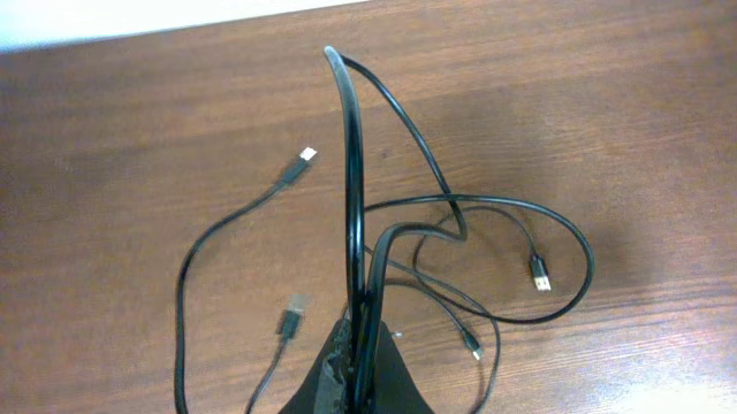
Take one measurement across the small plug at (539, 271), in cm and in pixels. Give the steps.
Physical size ≈ 3.6 cm
Edge pixels: (534, 253), (544, 289)
Apparent size = √((544 - 534)² + (289 - 253)²) = 37 px
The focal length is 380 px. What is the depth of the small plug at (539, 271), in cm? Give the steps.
Distance from the camera = focal length × physical size / apparent size = 380 × 3.6 / 37 = 37.0 cm
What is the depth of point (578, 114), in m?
0.414
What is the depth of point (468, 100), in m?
0.418
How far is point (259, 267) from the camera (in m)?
0.365
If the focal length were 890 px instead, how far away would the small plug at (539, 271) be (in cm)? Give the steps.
Distance from the camera = focal length × physical size / apparent size = 890 × 3.6 / 37 = 86.6 cm
